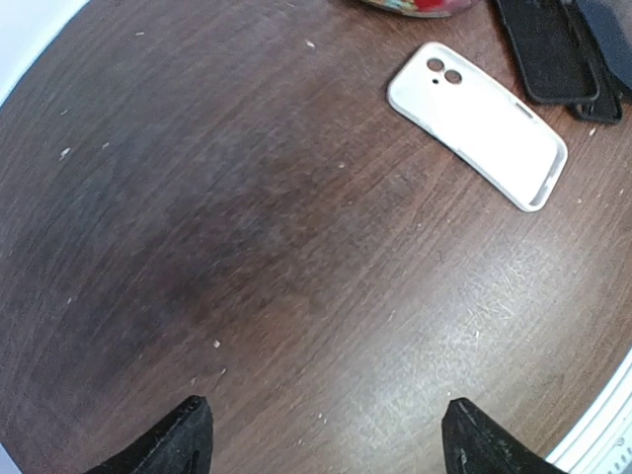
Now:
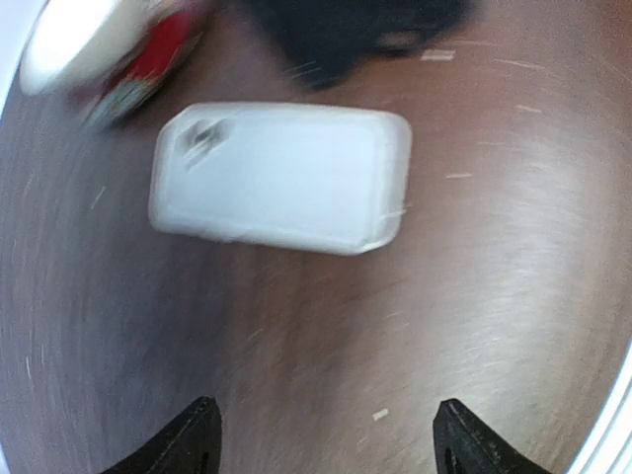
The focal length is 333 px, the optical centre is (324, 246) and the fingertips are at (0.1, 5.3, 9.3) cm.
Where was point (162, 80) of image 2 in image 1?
[423, 15]
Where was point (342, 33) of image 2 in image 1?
[554, 79]
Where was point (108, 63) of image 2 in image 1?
out of view
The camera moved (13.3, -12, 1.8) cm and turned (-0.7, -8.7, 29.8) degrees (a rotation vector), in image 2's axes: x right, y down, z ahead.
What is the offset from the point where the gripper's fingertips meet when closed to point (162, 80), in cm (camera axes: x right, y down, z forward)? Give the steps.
In image 1: (423, 15)
Lens distortion: too large to triangulate
Estimated depth: about 21.1 cm
Right of the camera: about -12.3 cm
Down from the camera: about -12.6 cm
Offset = (right, down, depth) - fingertips = (-12.3, -12.6, 21.1) - (0.1, 5.3, 9.3) = (-12.4, -17.9, 11.8) cm
Between the fingers? no
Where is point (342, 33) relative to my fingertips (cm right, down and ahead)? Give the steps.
In image 1: (554, 79)
Lens distortion: too large to triangulate
Estimated depth: about 17.5 cm
Right of the camera: about 1.1 cm
Down from the camera: about -13.1 cm
Offset = (right, down, depth) - fingertips = (1.1, -13.1, 17.5) - (0.1, 5.3, 9.3) = (1.0, -18.4, 8.2) cm
Between the fingers? no
